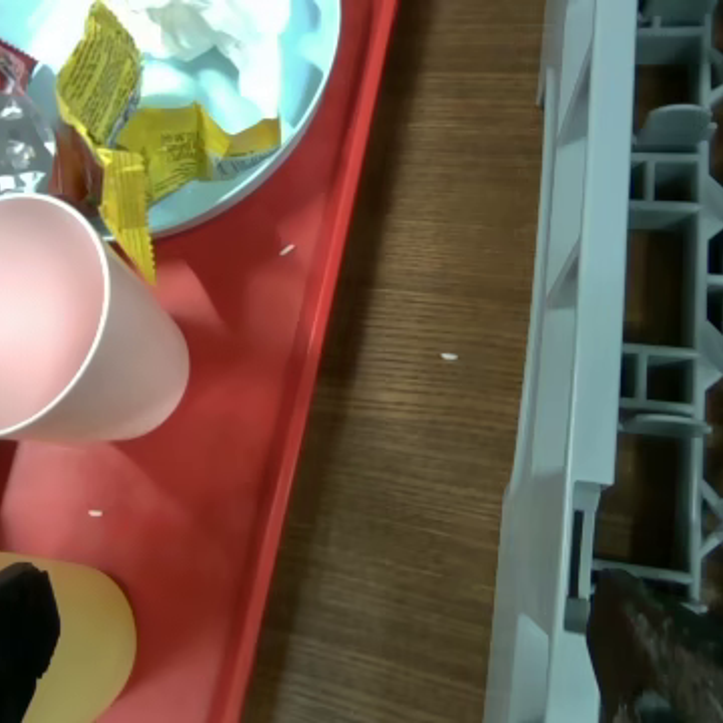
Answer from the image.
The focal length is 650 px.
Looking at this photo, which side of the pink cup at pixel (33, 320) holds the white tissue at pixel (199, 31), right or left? Right.
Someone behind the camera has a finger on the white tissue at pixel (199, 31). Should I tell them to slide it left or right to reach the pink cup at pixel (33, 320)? Left.
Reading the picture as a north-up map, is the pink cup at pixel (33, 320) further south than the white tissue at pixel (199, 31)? Yes.
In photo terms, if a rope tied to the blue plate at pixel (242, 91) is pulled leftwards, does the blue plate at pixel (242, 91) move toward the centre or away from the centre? Away from the centre.
